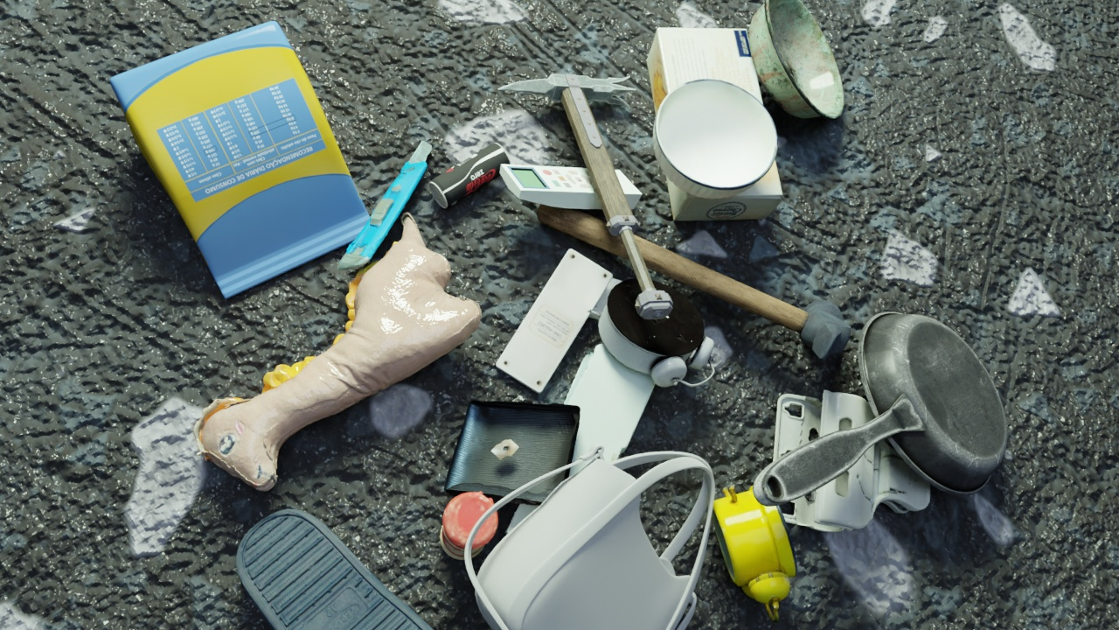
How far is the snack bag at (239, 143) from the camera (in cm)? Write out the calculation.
Opposite edges: (194, 46), (293, 268)
Physical size parallel to the image plane ≈ 22.4 cm
Apparent size = √((293 − 194)² + (268 − 46)²) = 243 px
Focal length ≈ 800 px
Distance = focal length × physical size / apparent size = 800 × 22.4 / 243 = 73.7 cm
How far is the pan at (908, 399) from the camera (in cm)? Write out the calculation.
Opposite edges: (761, 471), (993, 471)
Physical size parallel to the image plane ≈ 20.8 cm
Apparent size = 993 − 761 = 232 px
Distance = focal length × physical size / apparent size = 800 × 20.8 / 232 = 71.7 cm
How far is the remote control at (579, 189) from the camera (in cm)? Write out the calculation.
Opposite edges: (505, 184), (640, 191)
Physical size parallel to the image plane ≈ 13.4 cm
Apparent size = √((640 − 505)² + (191 − 184)²) = 135 px
Distance = focal length × physical size / apparent size = 800 × 13.4 / 135 = 79.4 cm
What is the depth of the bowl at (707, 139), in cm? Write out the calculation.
Opposite edges: (652, 139), (777, 139)
Physical size parallel to the image plane ≈ 12.0 cm
Apparent size = 777 − 652 = 125 px
Distance = focal length × physical size / apparent size = 800 × 12.0 / 125 = 76.8 cm
